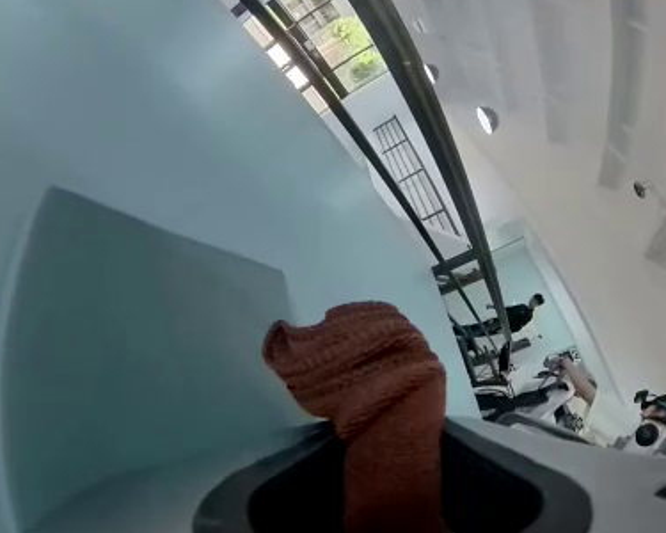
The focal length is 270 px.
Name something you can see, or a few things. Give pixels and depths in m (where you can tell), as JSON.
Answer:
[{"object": "cloth", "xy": [368, 405], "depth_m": 0.075}, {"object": "notebook", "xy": [114, 352]}]

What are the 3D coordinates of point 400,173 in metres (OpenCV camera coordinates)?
(1.447, -2.100, 5.708)

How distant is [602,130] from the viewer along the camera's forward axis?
243.2 centimetres

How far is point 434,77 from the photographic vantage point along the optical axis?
18.295 ft

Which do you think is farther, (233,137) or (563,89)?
(563,89)

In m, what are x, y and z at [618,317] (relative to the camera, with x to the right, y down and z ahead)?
(4.097, 0.672, 2.517)

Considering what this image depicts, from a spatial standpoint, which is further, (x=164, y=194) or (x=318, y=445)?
(x=164, y=194)

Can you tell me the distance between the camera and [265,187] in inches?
10.08

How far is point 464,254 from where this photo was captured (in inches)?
47.64

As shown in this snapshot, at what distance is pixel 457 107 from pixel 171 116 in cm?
696.8

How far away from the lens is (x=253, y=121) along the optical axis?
0.293 m

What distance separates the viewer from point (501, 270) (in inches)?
194.29

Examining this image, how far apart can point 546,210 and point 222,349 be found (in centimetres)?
499.5

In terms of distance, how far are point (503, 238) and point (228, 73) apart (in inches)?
235.86

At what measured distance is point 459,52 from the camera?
4361 millimetres

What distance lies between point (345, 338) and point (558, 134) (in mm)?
5613

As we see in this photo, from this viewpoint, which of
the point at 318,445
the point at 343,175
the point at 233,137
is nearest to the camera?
the point at 318,445

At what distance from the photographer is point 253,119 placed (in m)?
0.293
